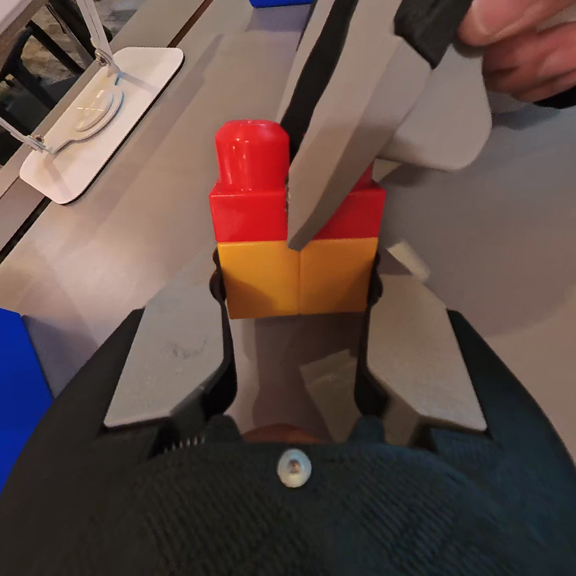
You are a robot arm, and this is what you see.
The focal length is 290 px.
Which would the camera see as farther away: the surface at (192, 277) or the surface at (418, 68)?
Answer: surface at (192, 277)
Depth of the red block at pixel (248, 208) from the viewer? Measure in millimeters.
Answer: 102
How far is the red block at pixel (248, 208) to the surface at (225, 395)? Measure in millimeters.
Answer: 62
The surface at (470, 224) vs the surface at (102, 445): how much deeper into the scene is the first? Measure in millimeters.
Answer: 86
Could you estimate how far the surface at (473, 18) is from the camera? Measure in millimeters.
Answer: 66
